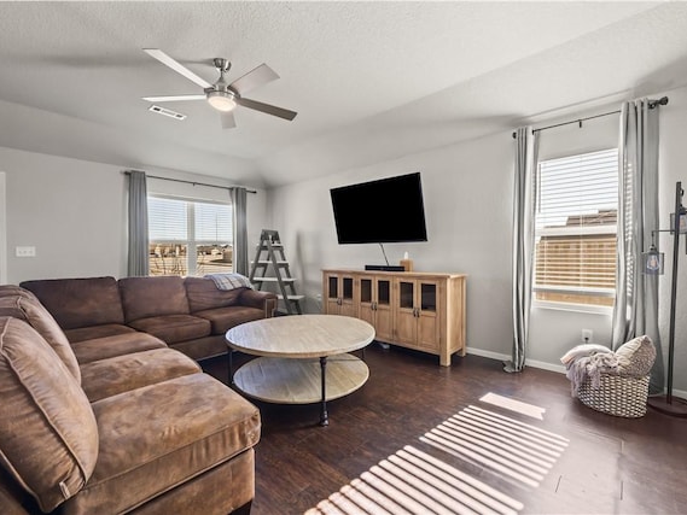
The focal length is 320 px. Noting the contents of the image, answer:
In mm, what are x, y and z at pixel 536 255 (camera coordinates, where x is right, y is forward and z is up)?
(1873, 3083, 23)

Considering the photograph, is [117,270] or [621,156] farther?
[117,270]

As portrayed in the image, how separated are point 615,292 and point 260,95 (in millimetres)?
3456

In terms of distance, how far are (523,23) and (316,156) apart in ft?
9.83

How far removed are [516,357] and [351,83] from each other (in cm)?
287

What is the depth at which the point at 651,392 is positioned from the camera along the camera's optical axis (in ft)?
7.78

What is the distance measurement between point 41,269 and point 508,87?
523 cm

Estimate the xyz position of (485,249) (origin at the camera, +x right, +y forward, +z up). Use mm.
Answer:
(1505, 3366, 89)

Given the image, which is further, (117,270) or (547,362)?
(117,270)

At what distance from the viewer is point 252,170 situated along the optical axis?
5405 millimetres

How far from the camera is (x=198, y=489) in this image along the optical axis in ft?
3.97

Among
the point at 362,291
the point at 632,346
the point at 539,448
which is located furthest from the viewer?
the point at 362,291

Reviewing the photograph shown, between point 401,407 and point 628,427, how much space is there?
140 centimetres

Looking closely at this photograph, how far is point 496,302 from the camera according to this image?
329 cm

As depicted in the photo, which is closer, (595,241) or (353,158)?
(595,241)

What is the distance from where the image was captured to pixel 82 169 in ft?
13.1

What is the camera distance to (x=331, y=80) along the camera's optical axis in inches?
105

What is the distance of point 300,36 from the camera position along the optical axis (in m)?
2.13

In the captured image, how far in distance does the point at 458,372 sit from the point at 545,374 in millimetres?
759

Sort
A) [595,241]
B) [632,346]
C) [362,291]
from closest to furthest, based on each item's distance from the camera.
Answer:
[632,346] → [595,241] → [362,291]

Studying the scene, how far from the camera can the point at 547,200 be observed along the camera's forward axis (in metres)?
3.00

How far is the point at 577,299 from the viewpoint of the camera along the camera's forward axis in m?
2.85

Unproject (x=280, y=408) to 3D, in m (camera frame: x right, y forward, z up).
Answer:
(-0.45, 2.30, -1.08)
